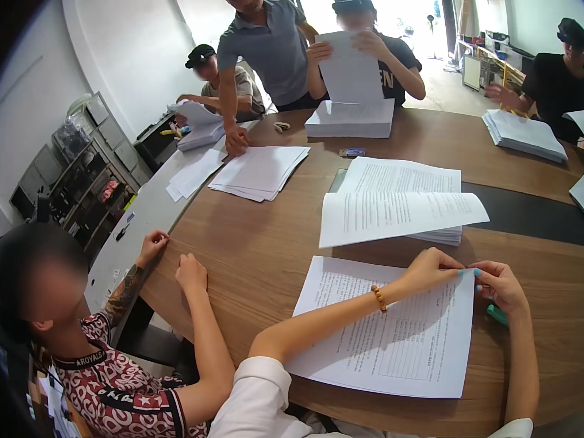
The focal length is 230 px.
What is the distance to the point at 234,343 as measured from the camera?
1.338 ft

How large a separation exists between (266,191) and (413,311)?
1.650 feet

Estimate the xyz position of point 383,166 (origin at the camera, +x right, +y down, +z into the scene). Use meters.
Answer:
(0.235, -0.138, 0.544)

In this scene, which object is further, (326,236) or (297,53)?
(297,53)

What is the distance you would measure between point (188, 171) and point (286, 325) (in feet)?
2.970

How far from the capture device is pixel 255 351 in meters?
0.282

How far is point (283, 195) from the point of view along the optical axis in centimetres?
63.3

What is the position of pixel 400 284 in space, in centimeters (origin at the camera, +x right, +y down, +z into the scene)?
(14.9, 9.2, 27.8)

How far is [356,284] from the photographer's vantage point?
0.361 m

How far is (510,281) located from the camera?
213mm

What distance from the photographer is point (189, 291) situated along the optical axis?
0.455 meters

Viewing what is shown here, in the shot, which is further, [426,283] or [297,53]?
[297,53]

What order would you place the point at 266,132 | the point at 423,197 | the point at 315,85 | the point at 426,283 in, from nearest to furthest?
the point at 426,283 < the point at 423,197 < the point at 315,85 < the point at 266,132

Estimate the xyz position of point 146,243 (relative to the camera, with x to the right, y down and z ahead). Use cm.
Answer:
(-49.0, 7.7, 63.8)

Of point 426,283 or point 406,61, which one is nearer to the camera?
point 426,283

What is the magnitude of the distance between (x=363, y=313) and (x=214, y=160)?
857mm

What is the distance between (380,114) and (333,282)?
600mm

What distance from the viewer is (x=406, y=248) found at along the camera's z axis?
0.409 meters

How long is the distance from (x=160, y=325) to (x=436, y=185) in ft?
5.524

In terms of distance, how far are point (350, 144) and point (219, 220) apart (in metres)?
0.472

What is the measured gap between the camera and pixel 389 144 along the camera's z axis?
639mm

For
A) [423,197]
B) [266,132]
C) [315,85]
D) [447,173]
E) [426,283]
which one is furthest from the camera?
[266,132]

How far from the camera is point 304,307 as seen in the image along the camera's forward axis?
366mm
